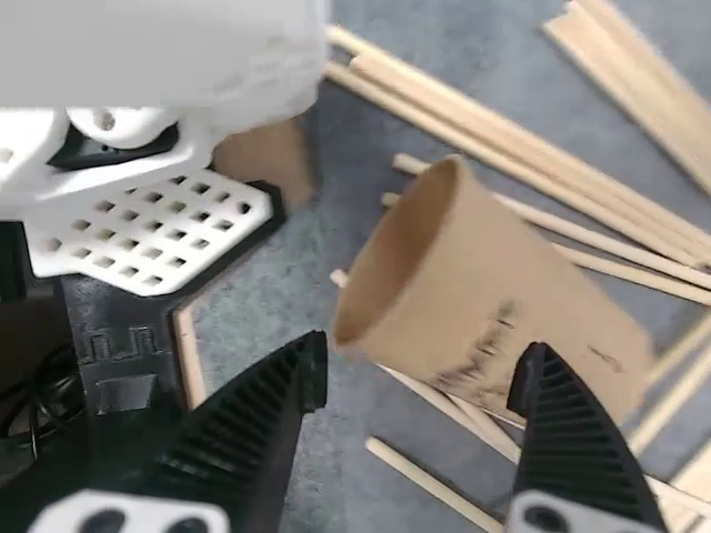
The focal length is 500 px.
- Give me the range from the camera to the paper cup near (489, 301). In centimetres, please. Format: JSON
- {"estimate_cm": 14.0}
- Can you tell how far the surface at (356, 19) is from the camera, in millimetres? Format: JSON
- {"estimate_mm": 196}
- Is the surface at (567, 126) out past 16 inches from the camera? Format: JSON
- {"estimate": false}
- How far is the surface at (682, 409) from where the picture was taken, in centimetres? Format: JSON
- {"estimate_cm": 21.6}
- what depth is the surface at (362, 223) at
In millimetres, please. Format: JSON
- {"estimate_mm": 201}
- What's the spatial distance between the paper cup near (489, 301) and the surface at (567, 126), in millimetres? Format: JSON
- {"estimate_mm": 103}
